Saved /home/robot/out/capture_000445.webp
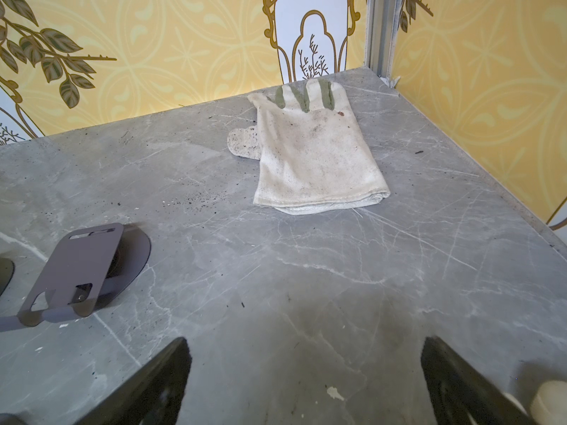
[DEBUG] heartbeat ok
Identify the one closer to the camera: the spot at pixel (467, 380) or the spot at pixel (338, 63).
The nearer one is the spot at pixel (467, 380).
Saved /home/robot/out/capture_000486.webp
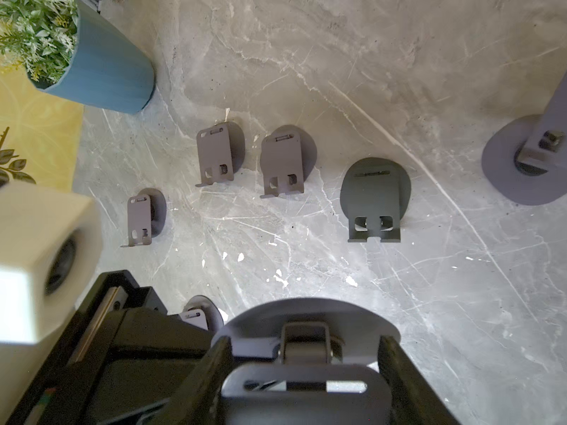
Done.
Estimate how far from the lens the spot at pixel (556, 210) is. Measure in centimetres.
I'd estimate 21.9 cm.
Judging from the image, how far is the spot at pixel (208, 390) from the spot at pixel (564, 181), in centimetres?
The distance is about 34.5 cm.
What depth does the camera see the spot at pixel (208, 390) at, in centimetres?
Close to 7.7 cm.
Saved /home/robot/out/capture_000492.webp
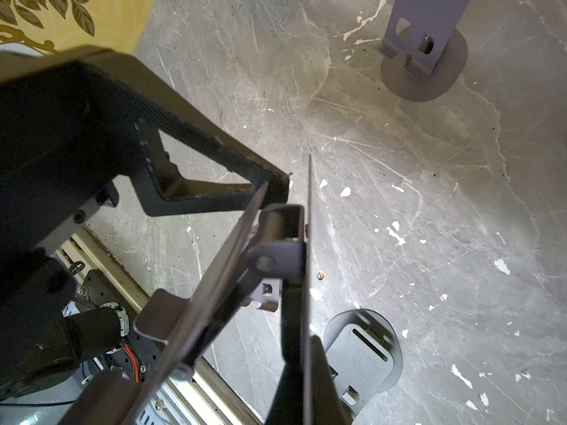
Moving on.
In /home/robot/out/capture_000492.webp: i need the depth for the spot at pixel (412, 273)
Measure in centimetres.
I'd say 24.6 cm.
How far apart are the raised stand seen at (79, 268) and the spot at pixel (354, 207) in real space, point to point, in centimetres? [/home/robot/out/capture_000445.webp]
24.5 cm
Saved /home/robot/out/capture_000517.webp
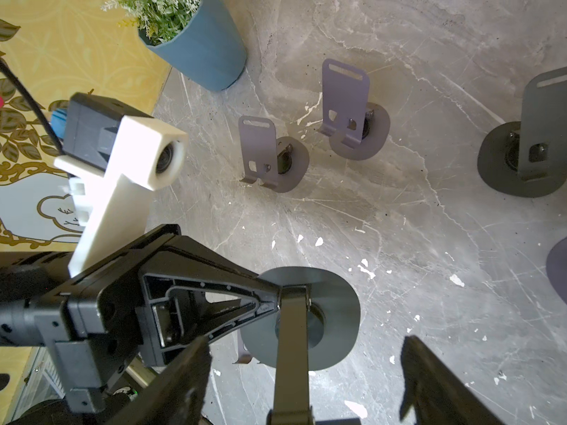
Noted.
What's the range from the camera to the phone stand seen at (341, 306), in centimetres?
Roughly 15.9 cm.
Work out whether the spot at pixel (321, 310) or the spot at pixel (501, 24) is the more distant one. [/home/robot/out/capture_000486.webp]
The spot at pixel (501, 24), it's more distant.
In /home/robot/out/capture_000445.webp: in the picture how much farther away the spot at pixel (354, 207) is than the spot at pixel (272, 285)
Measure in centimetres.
Around 3.6 cm, I think.
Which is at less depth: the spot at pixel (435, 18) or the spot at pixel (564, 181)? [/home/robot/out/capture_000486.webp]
The spot at pixel (564, 181) is closer.
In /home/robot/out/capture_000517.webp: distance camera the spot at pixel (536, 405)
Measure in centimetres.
Close to 20.9 cm.
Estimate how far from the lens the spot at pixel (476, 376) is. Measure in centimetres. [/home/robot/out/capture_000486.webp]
I'd estimate 24.0 cm.
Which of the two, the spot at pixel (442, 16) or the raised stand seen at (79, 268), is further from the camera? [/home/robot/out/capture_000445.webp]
That would be the spot at pixel (442, 16).
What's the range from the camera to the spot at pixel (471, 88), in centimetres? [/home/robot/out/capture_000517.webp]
I'd say 28.5 cm.
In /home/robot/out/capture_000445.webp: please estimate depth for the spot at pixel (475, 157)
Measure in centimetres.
Estimated at 30.2 cm.
